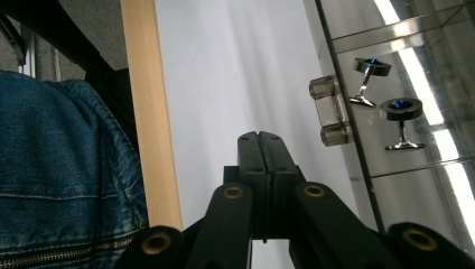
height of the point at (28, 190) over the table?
About 1.7 centimeters.
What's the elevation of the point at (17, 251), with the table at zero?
About 2.5 centimeters.
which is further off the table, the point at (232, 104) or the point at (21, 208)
The point at (21, 208).
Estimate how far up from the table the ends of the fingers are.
About 9.4 centimeters.
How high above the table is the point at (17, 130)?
About 1.6 centimeters.
